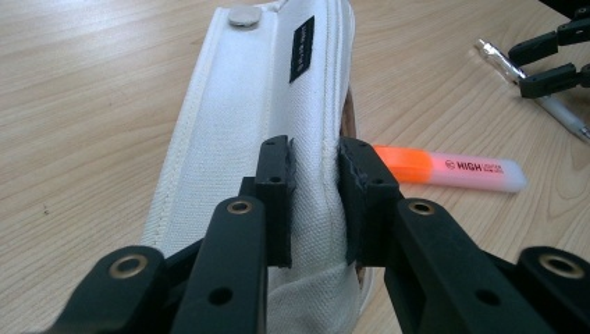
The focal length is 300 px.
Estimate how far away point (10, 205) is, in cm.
15.7
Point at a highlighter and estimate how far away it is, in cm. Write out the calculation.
Pixel: (416, 166)
Edge pixels: (448, 185), (451, 154)
Span in the image = √((451 - 448)² + (185 - 154)²) = 31 px
Actual span ≈ 2.3 cm
Depth = focal length × actual span / span in the image = 300 × 2.3 / 31 = 22.3 cm
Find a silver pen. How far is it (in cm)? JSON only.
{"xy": [512, 73], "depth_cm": 30.7}
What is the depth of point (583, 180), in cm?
25.3
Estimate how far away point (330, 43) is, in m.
0.146
